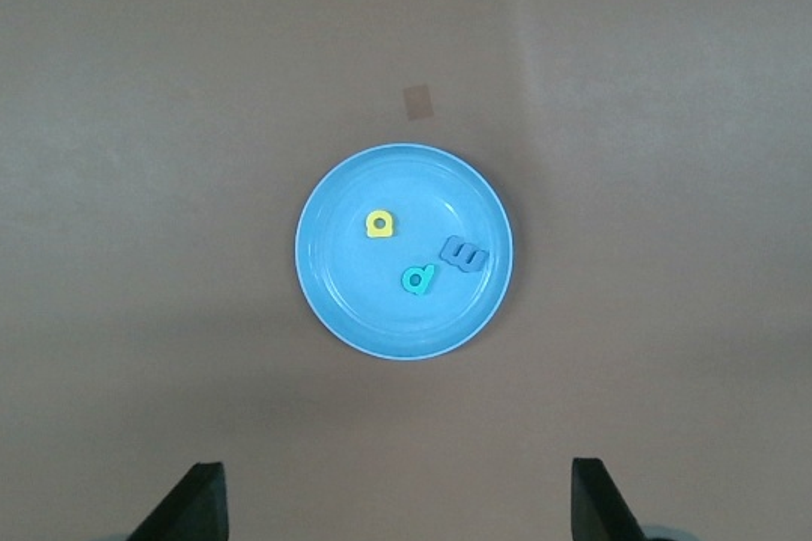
how far in front of the tool tip is the blue plate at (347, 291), along the approach
(A) 621 mm
(B) 245 mm
(C) 390 mm
(C) 390 mm
Determine whether the blue plate is positioned to the right of the gripper in the frame.
(A) Yes
(B) No
(B) No
